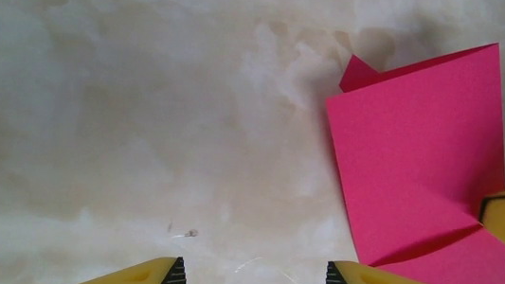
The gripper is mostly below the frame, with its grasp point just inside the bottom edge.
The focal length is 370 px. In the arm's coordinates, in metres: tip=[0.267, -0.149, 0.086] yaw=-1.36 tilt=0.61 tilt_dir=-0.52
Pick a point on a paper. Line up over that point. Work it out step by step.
Paper: at (418, 128)
Going straight down, the gripper lands at: (182, 218)
Gap right in the image ≈ 0.110 m
Gap up in the image ≈ 0.041 m
Image right, in the arm's axes = (cos(yaw), sin(yaw)) = (cos(-1.36), sin(-1.36)) = (0.209, -0.978)
Image up, in the arm's axes = (-sin(yaw), cos(yaw)) = (0.978, 0.209)
Move = gap right × image right + gap up × image up = 0.110 × (0.209, -0.978) + 0.041 × (0.978, 0.209) = (0.063, -0.099) m
New position = tip + move = (0.267, -0.149) + (0.063, -0.099) = (0.330, -0.248) m
Length of the move = √(0.063² + (-0.099)²) = 0.117 m
Lined up before moving (within 0.02 m)? 0.117 ≥ 0.02, so no
